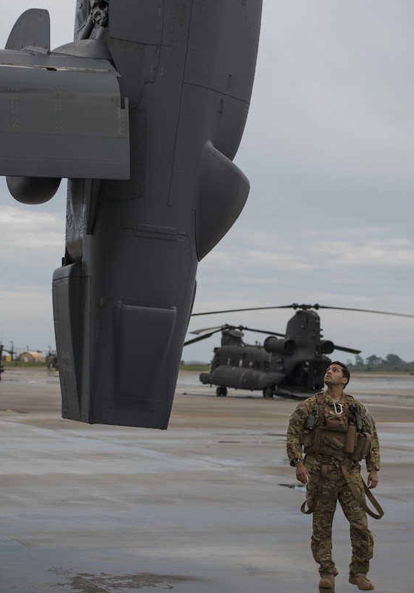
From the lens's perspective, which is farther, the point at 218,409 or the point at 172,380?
the point at 218,409

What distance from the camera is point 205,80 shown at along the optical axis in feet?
30.0

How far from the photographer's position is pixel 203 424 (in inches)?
883

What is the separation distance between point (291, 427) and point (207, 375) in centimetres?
3376

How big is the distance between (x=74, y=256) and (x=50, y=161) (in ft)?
7.49

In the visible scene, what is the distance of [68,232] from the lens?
9930 millimetres

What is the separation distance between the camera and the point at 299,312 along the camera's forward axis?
3547 centimetres

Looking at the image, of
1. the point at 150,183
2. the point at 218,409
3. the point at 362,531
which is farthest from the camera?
the point at 218,409

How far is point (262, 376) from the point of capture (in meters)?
36.5

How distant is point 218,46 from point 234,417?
1751 cm

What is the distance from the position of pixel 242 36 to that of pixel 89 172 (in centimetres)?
273

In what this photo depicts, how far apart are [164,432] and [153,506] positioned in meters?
9.32

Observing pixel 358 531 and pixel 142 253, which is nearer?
pixel 358 531

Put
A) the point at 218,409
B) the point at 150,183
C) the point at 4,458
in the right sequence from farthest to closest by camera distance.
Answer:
the point at 218,409 > the point at 4,458 > the point at 150,183

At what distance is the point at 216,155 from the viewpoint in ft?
30.6

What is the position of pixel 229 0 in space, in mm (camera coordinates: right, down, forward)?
(220, -2928, 9175)

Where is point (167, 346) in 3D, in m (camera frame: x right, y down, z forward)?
(-0.38, 0.49, 9.11)

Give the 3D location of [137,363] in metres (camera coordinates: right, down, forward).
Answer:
(-0.68, 0.65, 9.03)

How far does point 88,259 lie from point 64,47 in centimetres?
227

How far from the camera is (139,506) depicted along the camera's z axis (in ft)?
33.9

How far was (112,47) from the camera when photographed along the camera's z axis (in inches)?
356

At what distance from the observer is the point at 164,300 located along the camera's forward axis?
9094 millimetres
